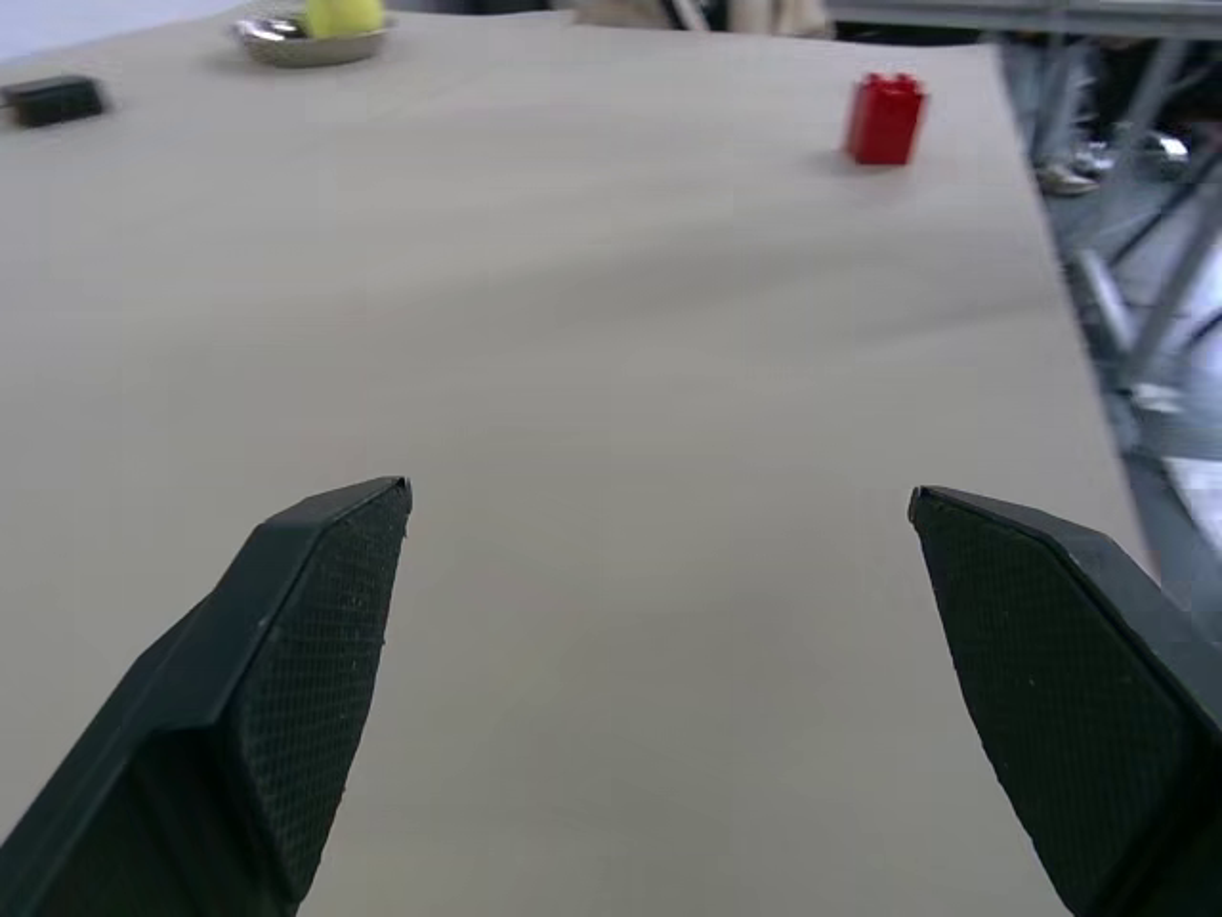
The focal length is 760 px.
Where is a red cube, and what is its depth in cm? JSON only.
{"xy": [888, 104], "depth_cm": 40.6}
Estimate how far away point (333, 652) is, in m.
0.075
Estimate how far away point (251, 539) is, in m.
0.073
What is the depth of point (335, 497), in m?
0.086
